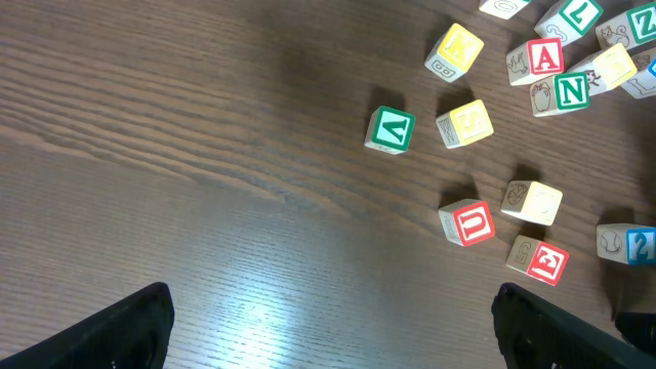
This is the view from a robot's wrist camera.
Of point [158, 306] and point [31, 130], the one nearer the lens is point [158, 306].
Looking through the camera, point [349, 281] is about 29.3 cm away.
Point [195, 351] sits 28.4 cm from the camera.
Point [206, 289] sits 28.4 cm from the camera.
